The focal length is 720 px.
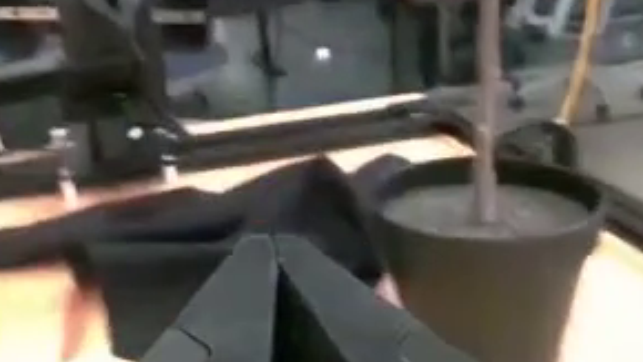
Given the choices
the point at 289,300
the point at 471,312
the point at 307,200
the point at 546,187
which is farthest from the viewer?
the point at 307,200

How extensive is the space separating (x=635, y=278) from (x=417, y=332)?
0.477m

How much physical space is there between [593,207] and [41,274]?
403 millimetres

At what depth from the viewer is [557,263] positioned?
1.202 feet

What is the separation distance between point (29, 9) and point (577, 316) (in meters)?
0.445

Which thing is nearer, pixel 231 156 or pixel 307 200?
pixel 307 200

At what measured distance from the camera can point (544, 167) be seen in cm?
44.8

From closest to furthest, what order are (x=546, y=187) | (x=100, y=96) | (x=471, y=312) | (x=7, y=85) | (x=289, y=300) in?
1. (x=289, y=300)
2. (x=471, y=312)
3. (x=546, y=187)
4. (x=100, y=96)
5. (x=7, y=85)

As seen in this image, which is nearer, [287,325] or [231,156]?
[287,325]

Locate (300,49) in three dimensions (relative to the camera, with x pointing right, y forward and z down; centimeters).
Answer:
(-12.0, 371.1, -67.7)

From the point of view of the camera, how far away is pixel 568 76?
392.2 cm

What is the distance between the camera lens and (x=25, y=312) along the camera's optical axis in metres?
0.503

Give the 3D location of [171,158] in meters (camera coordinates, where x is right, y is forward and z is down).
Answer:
(-0.161, 0.753, -0.024)

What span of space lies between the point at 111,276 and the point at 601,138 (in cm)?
345.2

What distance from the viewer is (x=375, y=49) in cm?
376.2

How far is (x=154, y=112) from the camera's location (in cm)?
76.5

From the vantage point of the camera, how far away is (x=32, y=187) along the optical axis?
2.384 ft

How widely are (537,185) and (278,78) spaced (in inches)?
132.12

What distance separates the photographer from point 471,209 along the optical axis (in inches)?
16.32

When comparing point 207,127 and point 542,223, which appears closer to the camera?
point 542,223

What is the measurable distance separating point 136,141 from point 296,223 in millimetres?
271

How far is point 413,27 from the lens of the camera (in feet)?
9.980

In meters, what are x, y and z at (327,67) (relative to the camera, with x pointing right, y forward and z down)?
(0.015, 3.758, -0.590)
